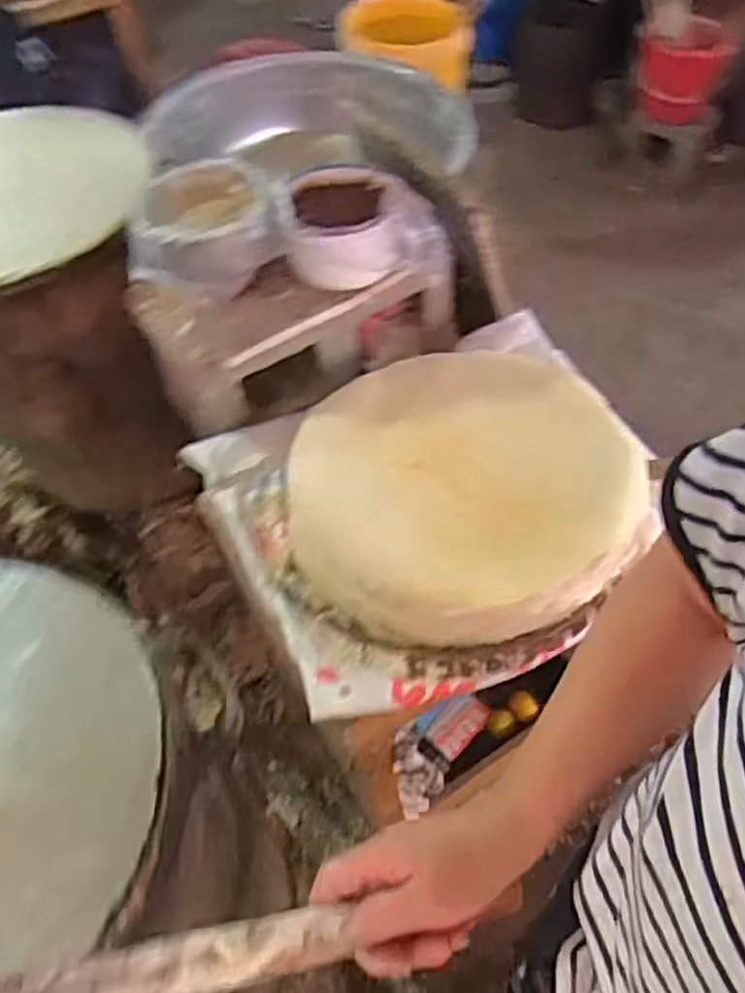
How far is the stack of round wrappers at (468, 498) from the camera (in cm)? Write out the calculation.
Opposite edges: (285, 498), (651, 498)
Real size ≈ 40.3 cm
Size in pixels = 651 - 285 = 366 px
Focal length ≈ 760 px
Depth = focal length × real size / size in pixels = 760 × 40.3 / 366 = 83.7 cm
